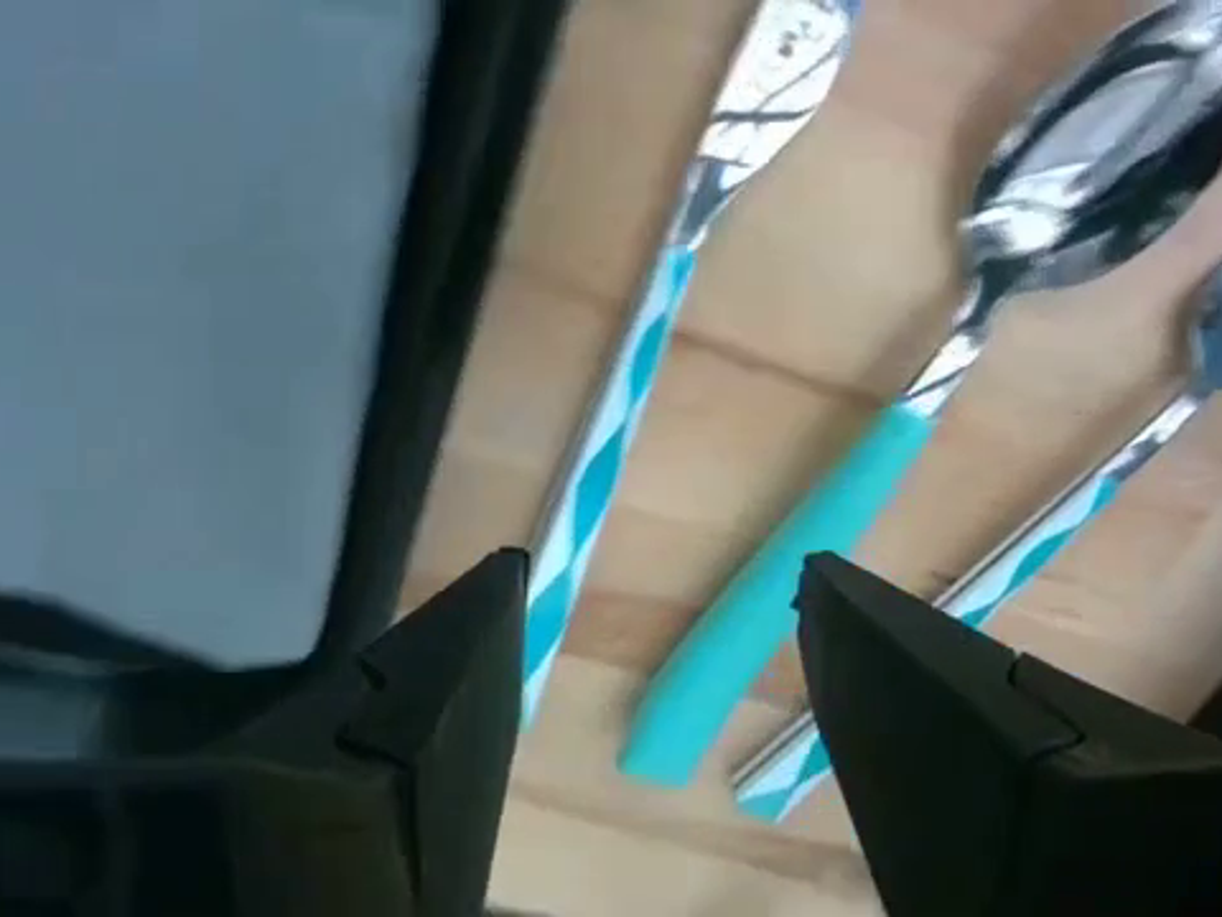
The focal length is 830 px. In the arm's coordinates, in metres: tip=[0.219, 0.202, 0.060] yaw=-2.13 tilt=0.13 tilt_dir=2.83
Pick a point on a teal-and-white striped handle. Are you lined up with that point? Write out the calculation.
Teal-and-white striped handle: pixel (581, 505)
Spot straight below the gripper: (643, 394)
Error right in the picture ≈ -0.013 m
Error up in the picture ≈ -0.025 m
Picture right, in the arm's axes = (cos(yaw), sin(yaw)) = (cos(-2.13), sin(-2.13)) = (-0.531, -0.848)
Picture up, in the arm's axes = (-sin(yaw), cos(yaw)) = (0.848, -0.531)
Move = error right × picture right + error up × picture up = -0.013 × (-0.531, -0.848) + (-0.025) × (0.848, -0.531) = (-0.014, 0.024) m
Target = tip + move = (0.219, 0.202) + (-0.014, 0.024) = (0.205, 0.226) m
Distance to move = √((-0.014)² + 0.024²) = 0.028 m
Lined up (within 0.02 m)? 0.028 ≥ 0.02, so no
